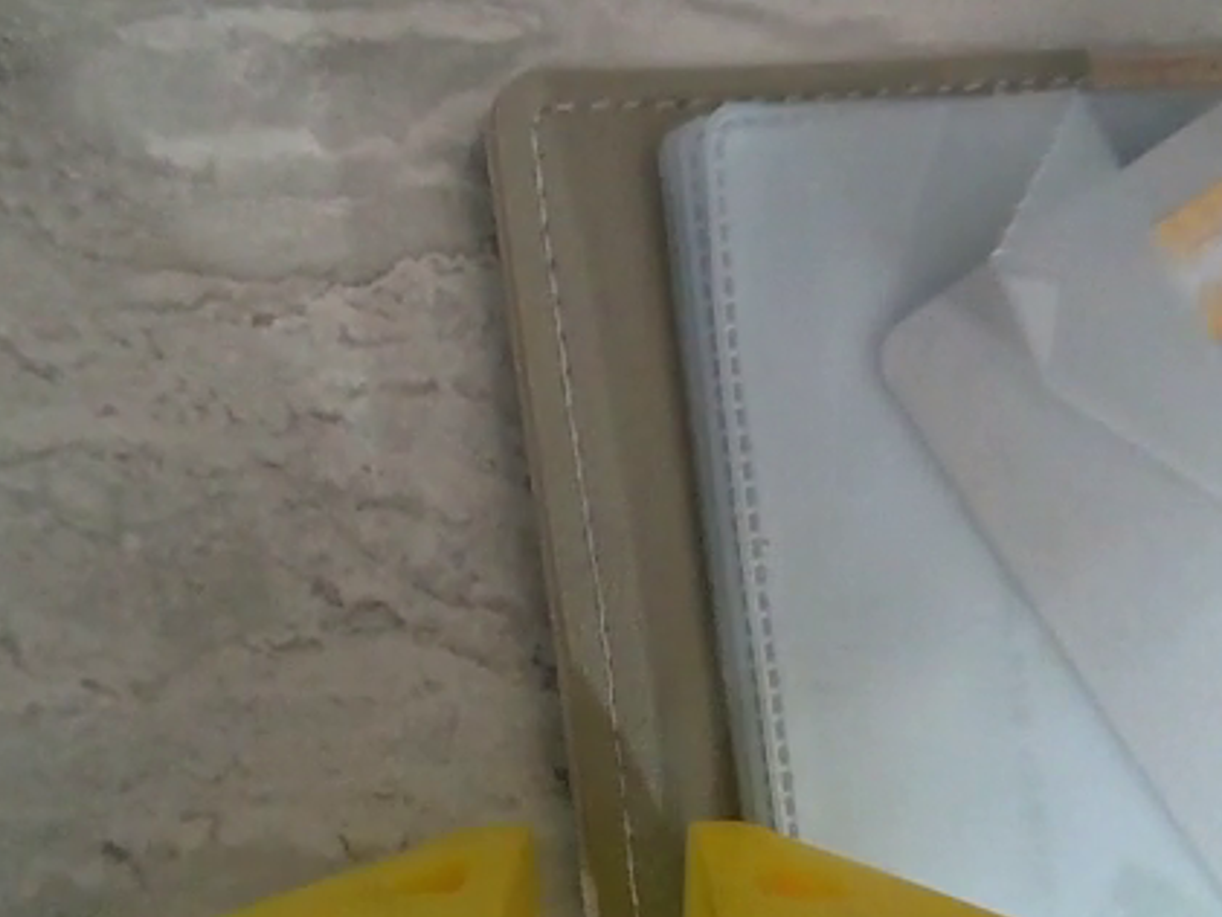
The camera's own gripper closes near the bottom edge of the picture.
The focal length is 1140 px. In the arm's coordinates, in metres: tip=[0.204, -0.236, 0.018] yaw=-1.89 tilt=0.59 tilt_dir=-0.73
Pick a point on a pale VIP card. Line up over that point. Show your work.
Pale VIP card: at (1208, 399)
Going straight down, the gripper lands at: (597, 871)
Gap right in the picture ≈ 0.050 m
Gap up in the picture ≈ 0.041 m
Picture right, in the arm's axes = (cos(yaw), sin(yaw)) = (cos(-1.89), sin(-1.89)) = (-0.314, -0.949)
Picture up, in the arm's axes = (-sin(yaw), cos(yaw)) = (0.949, -0.314)
Move = gap right · picture right + gap up · picture up = 0.050 · (-0.314, -0.949) + 0.041 · (0.949, -0.314) = (0.023, -0.060) m
Goal = tip + move = (0.204, -0.236) + (0.023, -0.060) = (0.227, -0.296) m
Distance to move = √(0.023² + (-0.060)²) = 0.064 m
Lined up already (within 0.02 m)? 0.064 ≥ 0.02, so no
